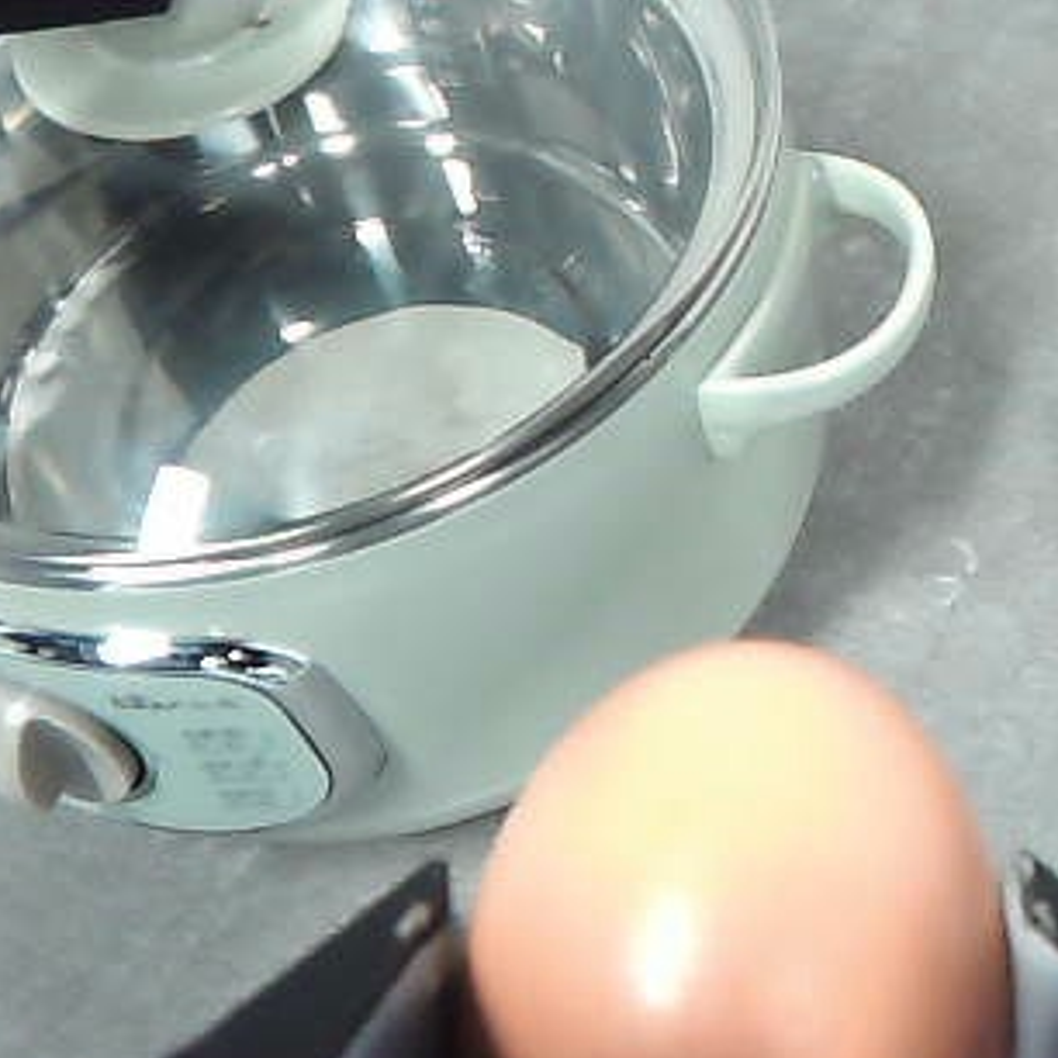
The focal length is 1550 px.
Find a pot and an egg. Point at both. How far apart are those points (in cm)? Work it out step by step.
Pot: pixel (281, 378), depth ≈ 46.7 cm
Egg: pixel (738, 1035), depth ≈ 10.2 cm
Difference in the image plane ≈ 16.4 cm
Depth difference = 46.7 - 10.2 = 36.5 cm
Total distance = sqrt(difference in the image plane^2 + depth difference^2) = sqrt(16.4^2 + 36.5^2) = 40.0 cm
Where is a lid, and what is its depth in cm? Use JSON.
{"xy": [236, 278], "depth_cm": 46.2}
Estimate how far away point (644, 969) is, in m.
0.10
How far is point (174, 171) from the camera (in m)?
0.44
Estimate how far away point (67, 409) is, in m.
0.43
